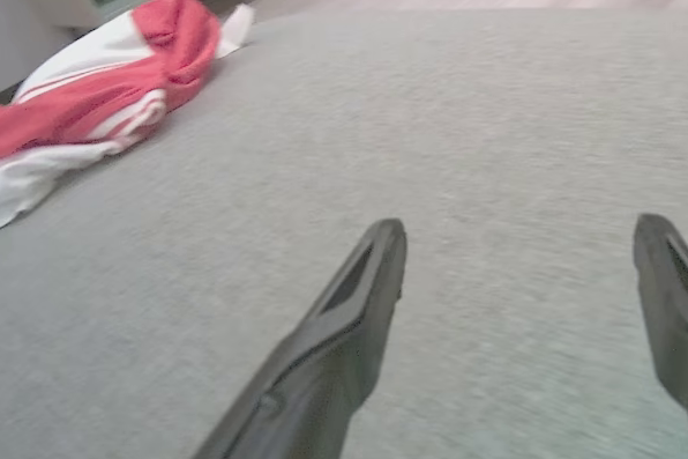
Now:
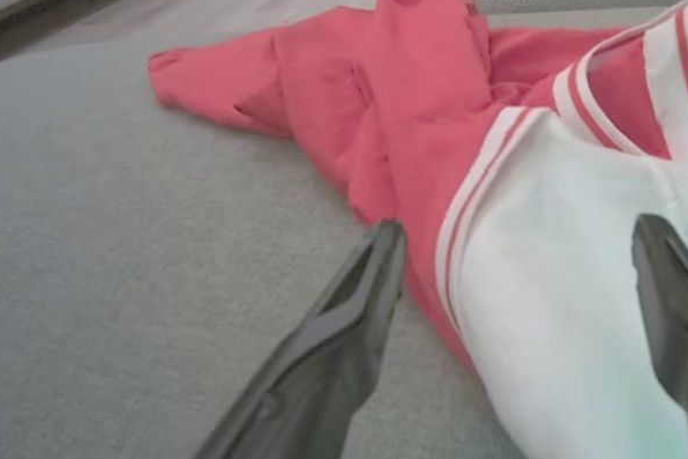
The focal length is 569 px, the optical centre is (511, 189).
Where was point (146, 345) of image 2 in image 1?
out of view
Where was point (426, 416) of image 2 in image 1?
out of view
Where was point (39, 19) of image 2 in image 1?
out of view
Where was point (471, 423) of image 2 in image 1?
out of view
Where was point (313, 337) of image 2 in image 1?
on the gripper
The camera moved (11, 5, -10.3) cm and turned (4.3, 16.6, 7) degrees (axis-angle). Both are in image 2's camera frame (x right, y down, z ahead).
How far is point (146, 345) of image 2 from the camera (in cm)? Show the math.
Same point in image 1: out of view, so can't triangulate
Estimated depth ≈ 19.6 cm
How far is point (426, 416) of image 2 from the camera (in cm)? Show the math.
Same point in image 1: out of view, so can't triangulate
Estimated depth ≈ 16.1 cm
